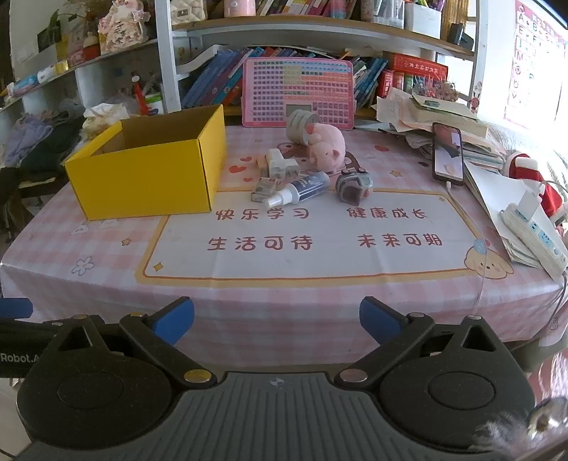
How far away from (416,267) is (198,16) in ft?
2.596

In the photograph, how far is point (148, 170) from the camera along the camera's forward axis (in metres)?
0.339

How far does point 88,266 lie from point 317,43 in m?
0.941

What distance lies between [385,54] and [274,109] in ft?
1.581

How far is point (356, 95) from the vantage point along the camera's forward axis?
0.725m

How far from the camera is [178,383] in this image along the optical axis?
53 mm

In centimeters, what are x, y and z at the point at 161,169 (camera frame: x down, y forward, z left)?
(-9.5, 34.0, 15.7)

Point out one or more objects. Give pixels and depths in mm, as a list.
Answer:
- spray bottle (298, 189): 390 mm

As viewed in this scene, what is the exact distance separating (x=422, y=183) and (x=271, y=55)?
0.564 metres

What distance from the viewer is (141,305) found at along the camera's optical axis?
0.291 metres

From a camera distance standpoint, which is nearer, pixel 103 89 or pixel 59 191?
pixel 59 191

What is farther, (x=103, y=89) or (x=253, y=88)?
(x=103, y=89)

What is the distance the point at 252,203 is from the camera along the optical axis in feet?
1.362

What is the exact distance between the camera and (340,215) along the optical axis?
1.272 ft

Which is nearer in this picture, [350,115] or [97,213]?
[97,213]

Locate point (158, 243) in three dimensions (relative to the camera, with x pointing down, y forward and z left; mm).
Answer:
(9, 345, 160)

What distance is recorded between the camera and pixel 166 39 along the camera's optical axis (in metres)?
0.547

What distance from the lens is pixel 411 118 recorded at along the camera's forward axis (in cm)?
54.9
